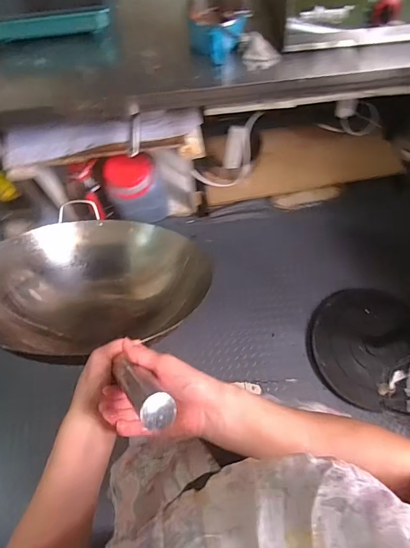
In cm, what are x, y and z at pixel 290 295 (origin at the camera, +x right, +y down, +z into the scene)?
(33.5, 7.8, 148.8)

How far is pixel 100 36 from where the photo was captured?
0.932 m

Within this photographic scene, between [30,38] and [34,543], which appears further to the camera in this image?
[30,38]

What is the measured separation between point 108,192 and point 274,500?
118.9 centimetres

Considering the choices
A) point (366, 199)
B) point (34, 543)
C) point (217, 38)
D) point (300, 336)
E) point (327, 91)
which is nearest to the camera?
point (34, 543)

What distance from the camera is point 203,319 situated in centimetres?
135.9

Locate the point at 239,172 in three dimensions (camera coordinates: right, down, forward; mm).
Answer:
(140, -413, 1518)

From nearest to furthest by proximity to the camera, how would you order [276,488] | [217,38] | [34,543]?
[276,488] → [34,543] → [217,38]

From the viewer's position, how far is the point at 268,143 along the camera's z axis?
149.4 cm

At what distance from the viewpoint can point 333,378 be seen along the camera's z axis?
127.5 cm

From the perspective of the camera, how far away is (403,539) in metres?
0.208

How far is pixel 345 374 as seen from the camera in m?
1.263

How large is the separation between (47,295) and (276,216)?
1.106 m

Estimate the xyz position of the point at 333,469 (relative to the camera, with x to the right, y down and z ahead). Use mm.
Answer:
(90, 136, 278)

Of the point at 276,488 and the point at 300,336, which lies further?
the point at 300,336

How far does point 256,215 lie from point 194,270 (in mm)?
918

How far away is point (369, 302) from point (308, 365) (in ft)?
1.011

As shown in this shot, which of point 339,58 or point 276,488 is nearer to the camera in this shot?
point 276,488

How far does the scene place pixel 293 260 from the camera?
1552mm

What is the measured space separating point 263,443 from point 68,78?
0.864 m

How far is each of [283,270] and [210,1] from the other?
3.185ft

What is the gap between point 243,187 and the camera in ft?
5.026

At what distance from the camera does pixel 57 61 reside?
0.950 meters
